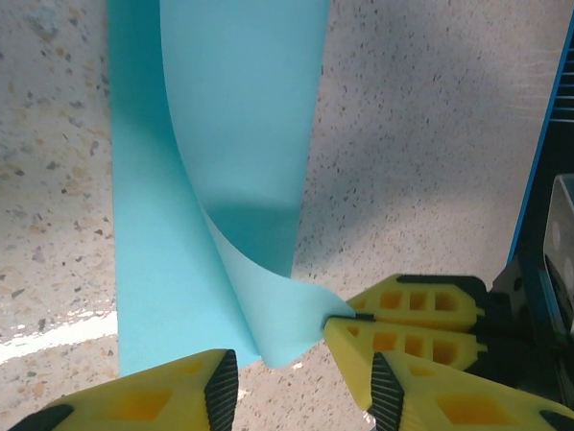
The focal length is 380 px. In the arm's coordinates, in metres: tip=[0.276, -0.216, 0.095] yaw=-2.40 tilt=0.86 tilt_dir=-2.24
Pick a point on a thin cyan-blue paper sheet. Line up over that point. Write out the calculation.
Thin cyan-blue paper sheet: at (210, 173)
Spot straight below the gripper: (143, 268)
Gap right in the picture: about 0.034 m
Gap up in the picture: about 0.033 m
Picture right, in the arm's axes = (cos(yaw), sin(yaw)) = (cos(-2.40), sin(-2.40)) = (-0.737, -0.675)
Picture up, in the arm's axes = (-sin(yaw), cos(yaw)) = (0.675, -0.737)
Move = gap right * picture right + gap up * picture up = 0.034 * (-0.737, -0.675) + 0.033 * (0.675, -0.737) = (-0.003, -0.047) m
New position = tip + move = (0.276, -0.216) + (-0.003, -0.047) = (0.273, -0.263) m
Length of the move = sqrt((-0.003)^2 + (-0.047)^2) = 0.047 m
Already lined up (within 0.02 m)? 0.047 >= 0.02, so no
